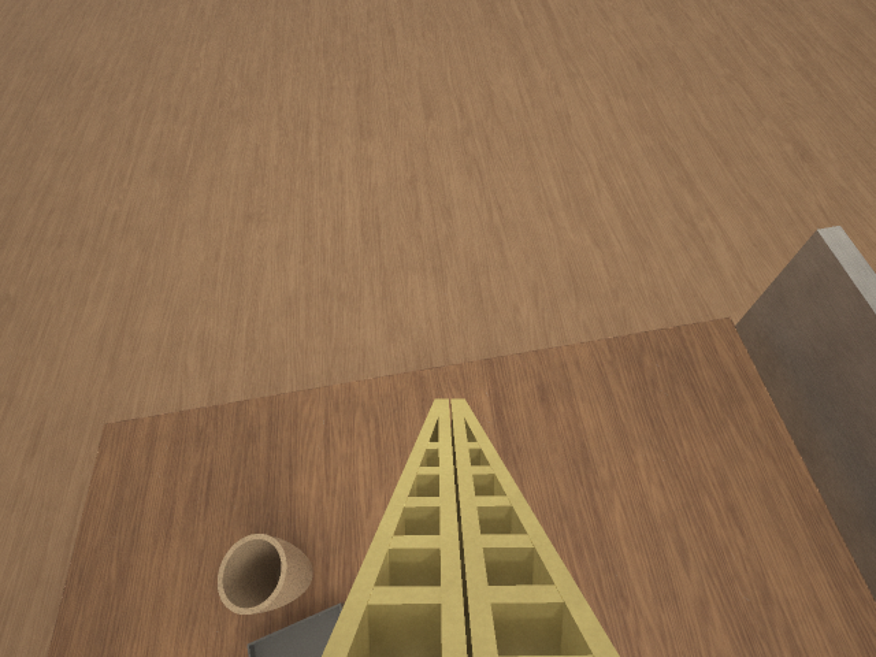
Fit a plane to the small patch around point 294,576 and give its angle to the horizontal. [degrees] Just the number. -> 87
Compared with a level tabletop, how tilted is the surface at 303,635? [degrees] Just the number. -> 0
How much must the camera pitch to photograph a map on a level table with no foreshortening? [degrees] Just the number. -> 30
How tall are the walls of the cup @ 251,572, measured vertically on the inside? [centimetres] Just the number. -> 8
